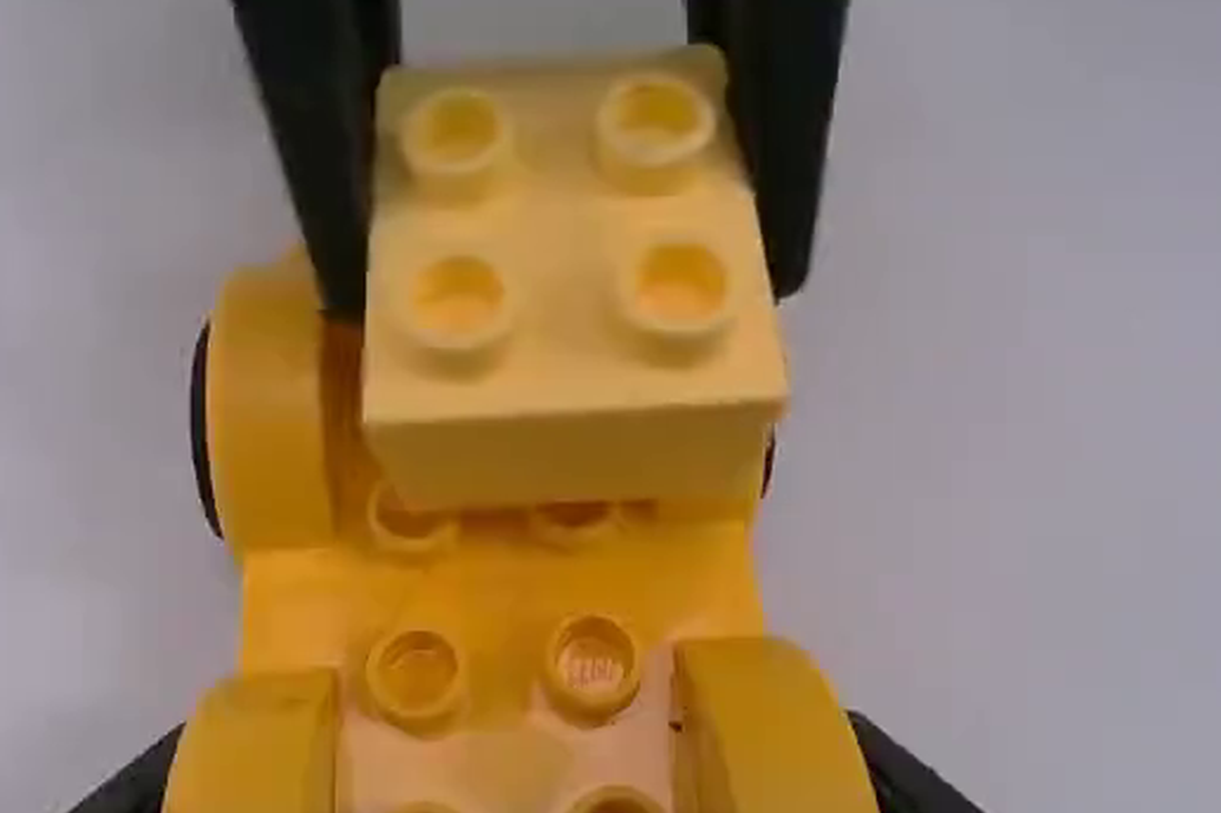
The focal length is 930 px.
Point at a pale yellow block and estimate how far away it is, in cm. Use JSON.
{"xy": [572, 374], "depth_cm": 7.1}
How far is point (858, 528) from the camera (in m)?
0.120
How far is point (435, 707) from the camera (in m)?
0.084
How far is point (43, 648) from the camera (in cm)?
11.0
